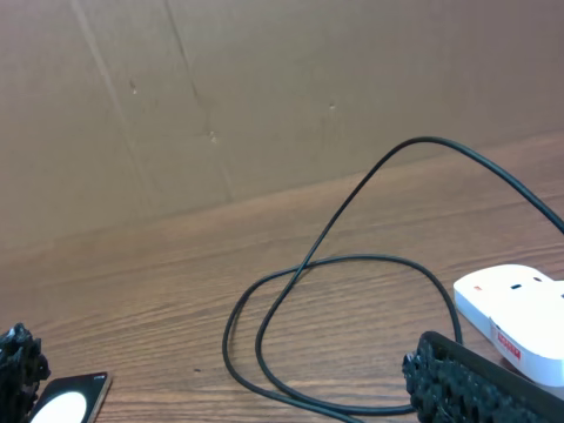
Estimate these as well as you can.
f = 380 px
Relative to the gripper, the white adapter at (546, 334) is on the right.
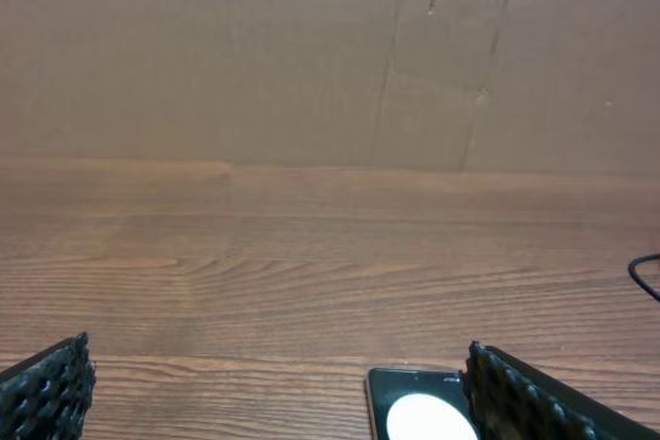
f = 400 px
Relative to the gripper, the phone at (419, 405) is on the right.
